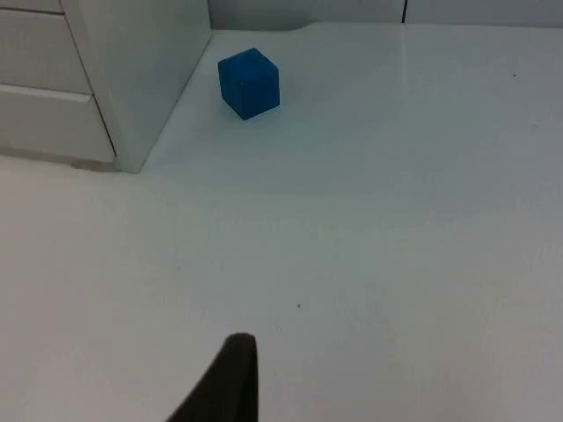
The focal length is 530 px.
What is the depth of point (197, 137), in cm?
58.2
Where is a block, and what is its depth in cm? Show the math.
Location: (250, 83)
Edges: (238, 54), (262, 112)
Span in pixels = sqrt((262 - 238)^2 + (112 - 54)^2) = 63 px
Physical span: about 6.9 cm
Distance from the camera = focal length * physical span / span in pixels = 530 * 6.9 / 63 = 58.0 cm
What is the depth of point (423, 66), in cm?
64.4
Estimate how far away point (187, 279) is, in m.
0.466
